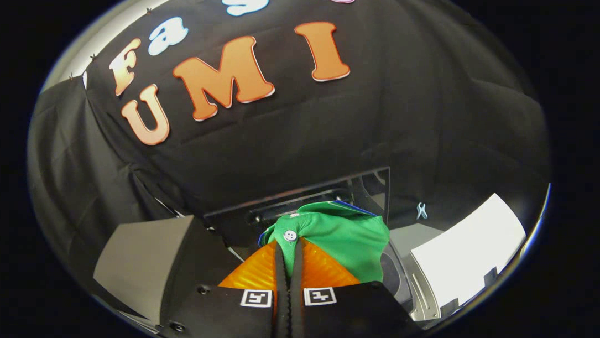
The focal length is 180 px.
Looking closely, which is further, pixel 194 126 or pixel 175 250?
pixel 194 126

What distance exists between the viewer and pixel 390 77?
622mm

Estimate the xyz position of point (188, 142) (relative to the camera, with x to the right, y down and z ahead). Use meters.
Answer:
(-0.519, -0.139, 0.704)

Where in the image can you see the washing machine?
(416,294)

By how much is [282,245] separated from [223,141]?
71.5 centimetres

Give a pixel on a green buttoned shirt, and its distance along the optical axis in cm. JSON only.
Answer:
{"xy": [342, 238], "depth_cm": 15.0}

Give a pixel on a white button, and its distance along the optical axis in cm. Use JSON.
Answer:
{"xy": [289, 234], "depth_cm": 14.0}

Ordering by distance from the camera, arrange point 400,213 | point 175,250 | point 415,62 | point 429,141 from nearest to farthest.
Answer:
point 175,250, point 415,62, point 429,141, point 400,213

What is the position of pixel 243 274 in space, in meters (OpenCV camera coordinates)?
(-0.034, 0.076, 0.087)

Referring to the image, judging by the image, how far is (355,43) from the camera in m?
0.54

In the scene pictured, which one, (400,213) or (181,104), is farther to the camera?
(400,213)

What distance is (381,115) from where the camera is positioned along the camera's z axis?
0.71 m

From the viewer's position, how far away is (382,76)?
62.5cm

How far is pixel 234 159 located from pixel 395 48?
98.9 centimetres

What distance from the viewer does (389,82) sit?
2.081 feet

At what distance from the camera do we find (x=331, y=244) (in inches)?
5.58

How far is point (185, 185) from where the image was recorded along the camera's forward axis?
827 millimetres

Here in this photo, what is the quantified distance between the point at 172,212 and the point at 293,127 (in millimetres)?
889

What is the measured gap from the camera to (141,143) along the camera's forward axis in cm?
65.1

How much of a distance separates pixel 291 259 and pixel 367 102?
0.76 m
